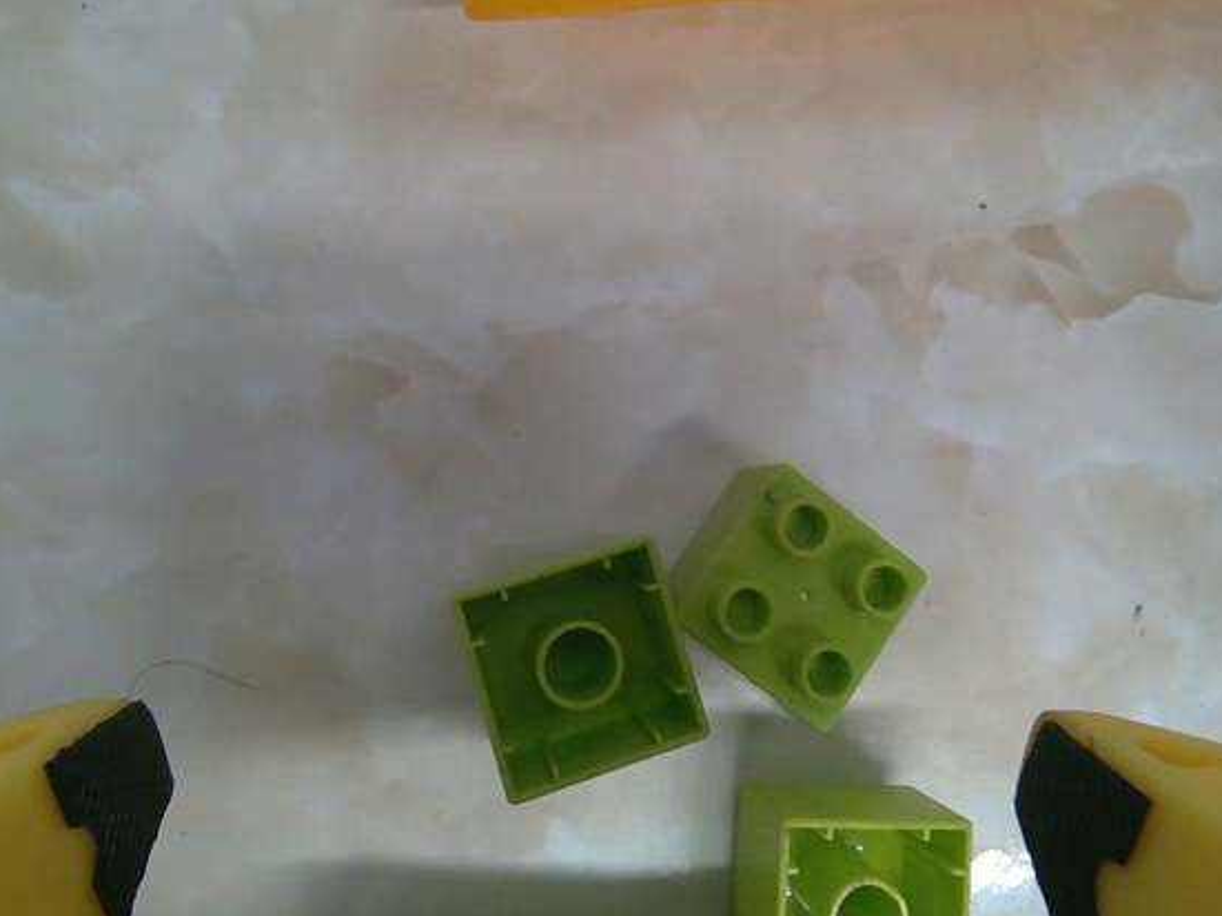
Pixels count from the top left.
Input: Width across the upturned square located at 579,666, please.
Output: around 1.3 inches
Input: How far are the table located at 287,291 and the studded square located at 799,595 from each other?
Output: around 3.9 inches
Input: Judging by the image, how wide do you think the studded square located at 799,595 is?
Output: around 1.4 inches
